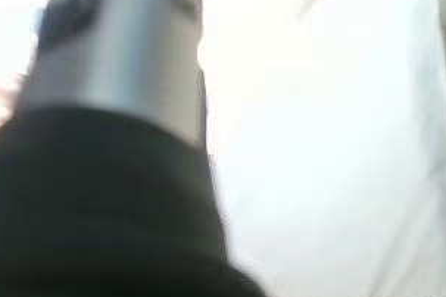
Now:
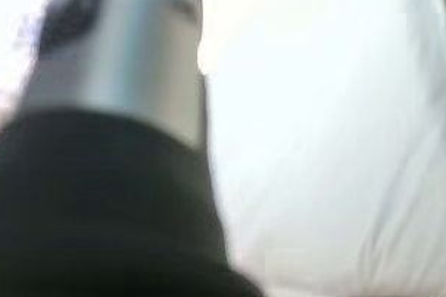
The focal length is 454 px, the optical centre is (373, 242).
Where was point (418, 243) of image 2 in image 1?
out of view
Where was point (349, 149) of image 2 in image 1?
[355, 210]
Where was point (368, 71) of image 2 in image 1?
[378, 138]
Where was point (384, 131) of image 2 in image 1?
[388, 198]
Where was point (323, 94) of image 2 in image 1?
[336, 153]
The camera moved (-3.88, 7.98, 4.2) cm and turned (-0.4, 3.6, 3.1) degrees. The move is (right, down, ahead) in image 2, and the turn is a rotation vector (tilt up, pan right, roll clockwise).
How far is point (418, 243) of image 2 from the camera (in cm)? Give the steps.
Match in image 1: out of view, so can't triangulate
Depth: about 55.4 cm
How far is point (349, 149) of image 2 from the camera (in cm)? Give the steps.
Match in image 1: (355, 210)
Lens distortion: small
With the camera's turn undone = (355, 210) rotated by (0.4, -3.6, -3.1) degrees = (325, 208)
Disparity in y = 208 - 149 = 59 px
Pixels from centre = 208 - 242 = -34 px
Depth = (focal length * move down - pixels from centre * move ahead) / disparity = (454 * 7.98 - (-34) * 4.2) / 59 = (3622.92 - (-142.8)) / 59 = 3765.72 / 59 = 63.8 cm
